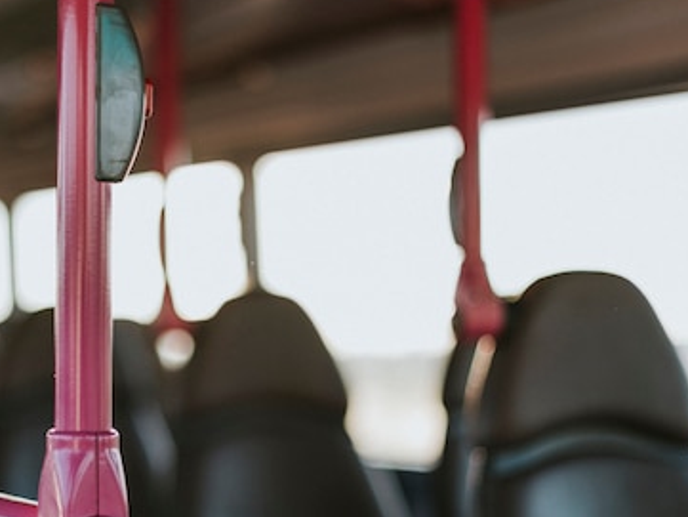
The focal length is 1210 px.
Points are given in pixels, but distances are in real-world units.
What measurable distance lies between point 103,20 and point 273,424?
93cm

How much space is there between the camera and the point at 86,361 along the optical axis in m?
0.96

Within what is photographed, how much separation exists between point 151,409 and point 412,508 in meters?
1.09

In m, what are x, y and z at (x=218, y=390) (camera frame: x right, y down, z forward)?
(-0.18, 0.19, 1.70)

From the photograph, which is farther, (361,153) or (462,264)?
(361,153)

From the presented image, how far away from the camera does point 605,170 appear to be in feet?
8.14

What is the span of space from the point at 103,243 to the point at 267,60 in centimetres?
254

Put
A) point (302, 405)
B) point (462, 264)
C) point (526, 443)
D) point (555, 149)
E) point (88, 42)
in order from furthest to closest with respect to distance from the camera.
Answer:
point (555, 149) > point (462, 264) > point (302, 405) > point (526, 443) > point (88, 42)

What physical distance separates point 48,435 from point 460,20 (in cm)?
146

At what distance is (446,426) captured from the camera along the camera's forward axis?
8.37 ft

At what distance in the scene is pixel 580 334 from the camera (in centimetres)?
152

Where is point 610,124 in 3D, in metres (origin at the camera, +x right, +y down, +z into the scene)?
(0.55, -0.28, 2.57)

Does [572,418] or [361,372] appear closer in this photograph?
[572,418]

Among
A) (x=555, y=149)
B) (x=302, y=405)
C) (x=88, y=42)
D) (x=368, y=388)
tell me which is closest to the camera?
(x=88, y=42)

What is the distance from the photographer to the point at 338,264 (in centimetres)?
314

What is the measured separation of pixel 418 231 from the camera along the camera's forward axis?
2.98m

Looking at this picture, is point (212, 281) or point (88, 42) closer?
point (88, 42)

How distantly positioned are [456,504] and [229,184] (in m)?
1.43

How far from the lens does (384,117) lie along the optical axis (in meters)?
3.17

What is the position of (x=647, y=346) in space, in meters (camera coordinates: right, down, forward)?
(0.38, 0.11, 1.55)

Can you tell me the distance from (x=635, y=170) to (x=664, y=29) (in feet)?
1.12

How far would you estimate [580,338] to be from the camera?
4.98ft

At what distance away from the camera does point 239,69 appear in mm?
3517
